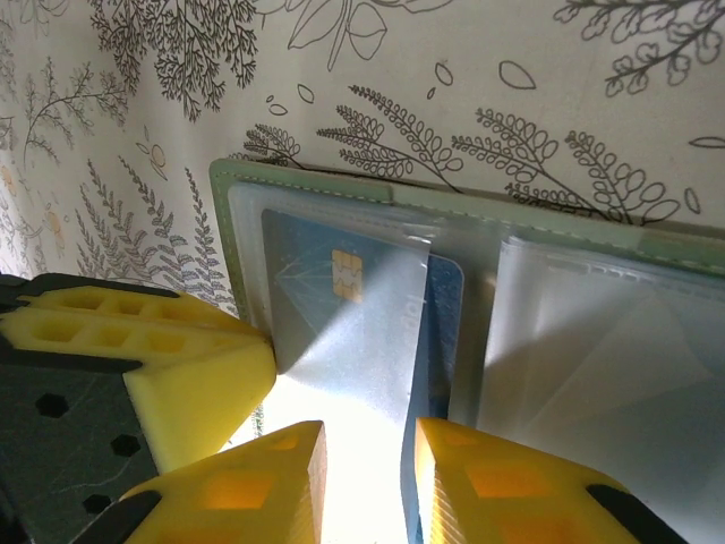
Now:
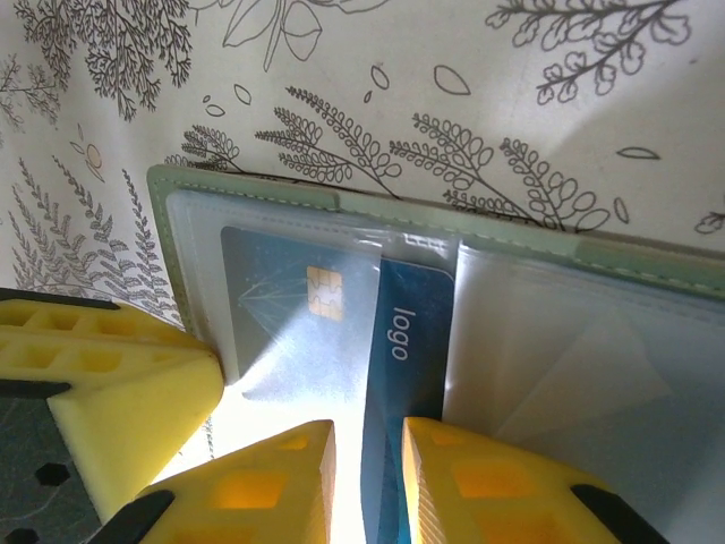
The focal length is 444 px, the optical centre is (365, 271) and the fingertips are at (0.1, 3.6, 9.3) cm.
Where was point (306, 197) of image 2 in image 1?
[361, 190]
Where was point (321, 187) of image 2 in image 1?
[379, 181]
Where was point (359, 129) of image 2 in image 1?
[421, 125]
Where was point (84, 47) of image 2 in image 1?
[154, 53]
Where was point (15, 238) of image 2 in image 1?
[80, 234]
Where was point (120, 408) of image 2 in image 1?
[186, 385]
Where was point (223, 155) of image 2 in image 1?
[284, 152]
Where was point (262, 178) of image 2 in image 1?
[321, 173]
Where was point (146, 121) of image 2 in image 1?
[210, 121]
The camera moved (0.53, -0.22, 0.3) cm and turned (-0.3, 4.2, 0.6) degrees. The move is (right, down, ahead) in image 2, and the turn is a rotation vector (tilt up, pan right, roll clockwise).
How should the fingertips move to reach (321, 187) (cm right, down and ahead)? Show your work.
In image 1: (379, 181)
Lens distortion: small
With the camera's turn undone = (379, 181) rotated by (0.3, -4.2, -0.6) degrees = (345, 179)
Shift in x = 345 - 321 = 24 px
Pixels from centre = 345 - 365 = -20 px
Depth = (focal length * move right - pixels from centre * move ahead) / shift = (444 * 0.53 - (-20) * 0.3) / 24 = (235.32 - (-6)) / 24 = 241.32 / 24 = 10.1 cm
Right of the camera = (x - centre x) * depth / focal length = (321 - 365) * 10.1 / 444 = -1.0 cm
Down from the camera = (y - centre y) * depth / focal length = (187 - 271) * 10.1 / 444 = -1.9 cm
Offset = (right, down, depth) - fingertips = (-1.0, -1.9, 10.1) - (0.1, 3.6, 9.3) = (-1.1, -5.5, 0.8) cm
Would the fingertips close on that exact spot? no
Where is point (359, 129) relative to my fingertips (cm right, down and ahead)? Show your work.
In image 1: (421, 125)
Lens distortion: small
With the camera's turn undone = (421, 125) rotated by (0.3, -4.2, -0.6) degrees = (387, 123)
Shift in x = 387 - 359 = 28 px
Pixels from centre = 387 - 365 = 22 px
Depth = (focal length * move right - pixels from centre * move ahead) / shift = (444 * 0.53 - 22 * 0.3) / 28 = (235.32 - 6.6) / 28 = 228.72 / 28 = 8.2 cm
Right of the camera = (x - centre x) * depth / focal length = (359 - 365) * 8.2 / 444 = -0.1 cm
Down from the camera = (y - centre y) * depth / focal length = (129 - 271) * 8.2 / 444 = -2.6 cm
Offset = (right, down, depth) - fingertips = (-0.1, -2.6, 8.2) - (0.1, 3.6, 9.3) = (-0.2, -6.2, -1.1) cm
Would the fingertips close on that exact spot? no
